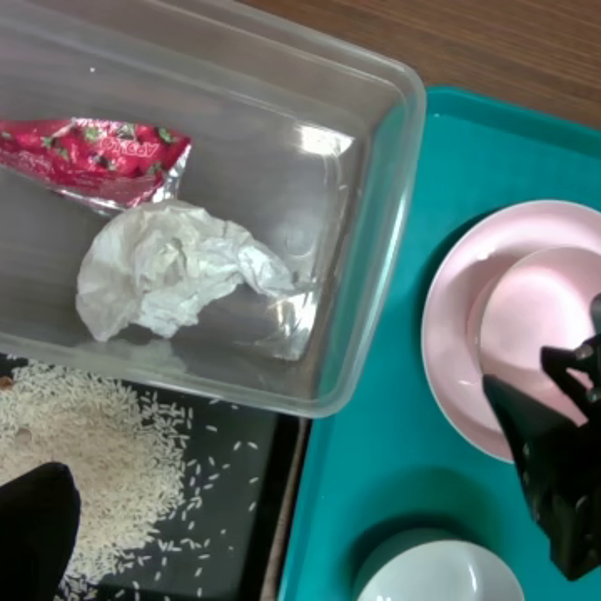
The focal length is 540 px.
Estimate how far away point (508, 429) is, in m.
0.277
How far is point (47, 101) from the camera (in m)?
0.339
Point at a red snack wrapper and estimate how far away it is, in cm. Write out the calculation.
Location: (106, 161)
Edges: (57, 190), (65, 119)
Span in pixels = √((65 − 57)² + (190 − 119)²) = 71 px
True span ≈ 4.2 cm
Distance = focal length × true span / span in pixels = 540 × 4.2 / 71 = 31.9 cm
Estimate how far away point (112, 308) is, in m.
0.300
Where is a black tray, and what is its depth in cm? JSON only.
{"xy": [234, 518], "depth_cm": 36.7}
